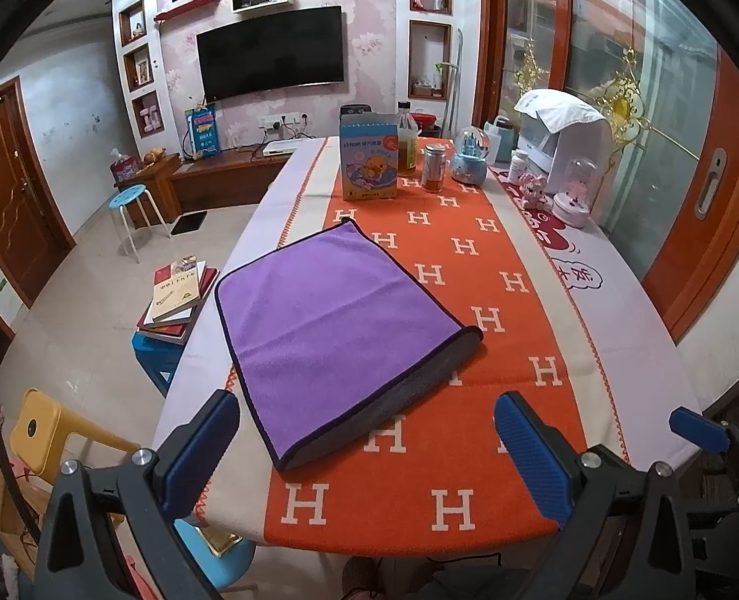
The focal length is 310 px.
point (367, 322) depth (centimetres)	41.0
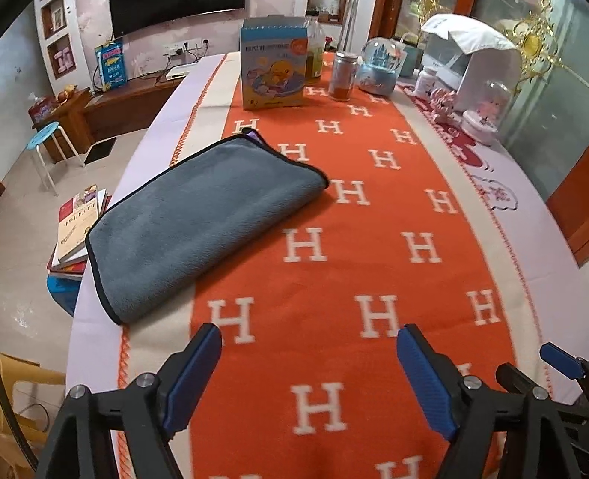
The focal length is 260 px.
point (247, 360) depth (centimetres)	21.8
